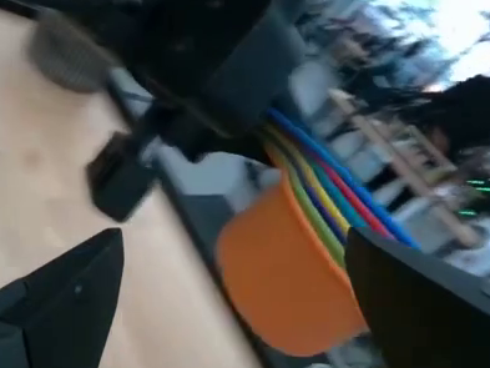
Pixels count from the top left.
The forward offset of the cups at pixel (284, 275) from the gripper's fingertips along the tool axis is 6.8 cm.
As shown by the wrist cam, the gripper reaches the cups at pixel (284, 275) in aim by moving down.
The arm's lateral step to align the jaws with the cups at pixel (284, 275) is 3.3 cm right.
